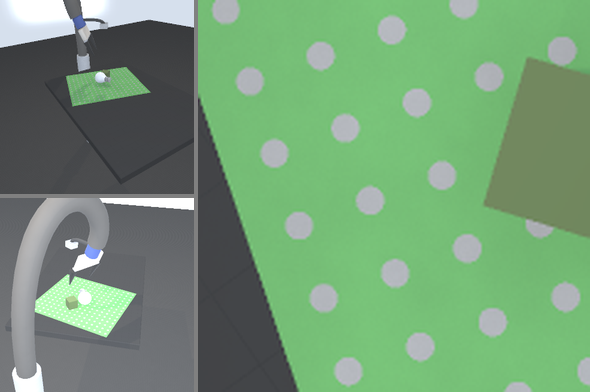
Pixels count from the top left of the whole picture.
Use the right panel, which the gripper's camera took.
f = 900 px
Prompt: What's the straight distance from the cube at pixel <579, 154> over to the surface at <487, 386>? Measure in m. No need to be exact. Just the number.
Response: 0.09

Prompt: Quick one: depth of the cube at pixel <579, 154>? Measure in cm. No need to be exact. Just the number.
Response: 23

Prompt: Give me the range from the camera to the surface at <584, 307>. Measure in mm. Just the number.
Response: 268

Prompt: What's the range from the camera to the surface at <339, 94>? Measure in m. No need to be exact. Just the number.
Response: 0.28

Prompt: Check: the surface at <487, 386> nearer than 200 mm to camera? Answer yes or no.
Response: No

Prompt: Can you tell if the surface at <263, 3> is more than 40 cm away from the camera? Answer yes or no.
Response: No

